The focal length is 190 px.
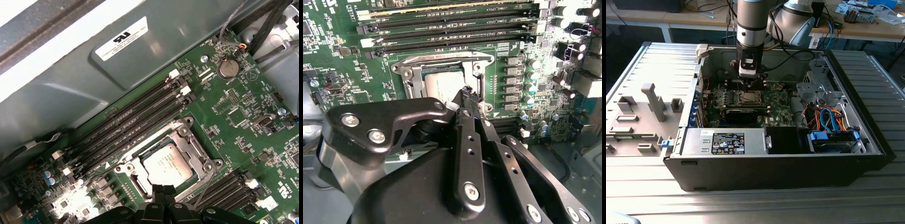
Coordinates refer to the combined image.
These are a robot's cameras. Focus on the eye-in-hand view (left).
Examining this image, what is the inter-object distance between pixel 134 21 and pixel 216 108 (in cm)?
14.5

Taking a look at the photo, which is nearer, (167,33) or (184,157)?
(167,33)

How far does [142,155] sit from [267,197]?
0.14 meters

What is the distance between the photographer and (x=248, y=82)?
20.0 centimetres

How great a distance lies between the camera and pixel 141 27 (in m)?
0.10

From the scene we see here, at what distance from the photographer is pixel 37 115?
12.1 cm

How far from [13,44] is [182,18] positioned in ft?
0.32

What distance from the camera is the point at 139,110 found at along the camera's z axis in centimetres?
20.1

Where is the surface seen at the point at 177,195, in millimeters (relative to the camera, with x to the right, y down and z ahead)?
(30, 88, 200)

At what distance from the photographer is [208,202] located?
0.20 meters

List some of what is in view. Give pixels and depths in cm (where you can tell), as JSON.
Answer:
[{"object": "thin wire lever", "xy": [202, 193]}, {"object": "cpu cover", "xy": [193, 147], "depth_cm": 19.5}]

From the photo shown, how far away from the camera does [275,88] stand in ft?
0.70

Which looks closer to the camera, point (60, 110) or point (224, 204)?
point (60, 110)

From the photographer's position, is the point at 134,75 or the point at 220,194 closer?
the point at 134,75

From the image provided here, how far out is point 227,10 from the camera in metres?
0.16

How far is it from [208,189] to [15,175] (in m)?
0.22

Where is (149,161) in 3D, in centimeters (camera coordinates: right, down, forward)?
(0.0, 4.9, 19.5)

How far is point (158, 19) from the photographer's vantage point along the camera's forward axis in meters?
0.10
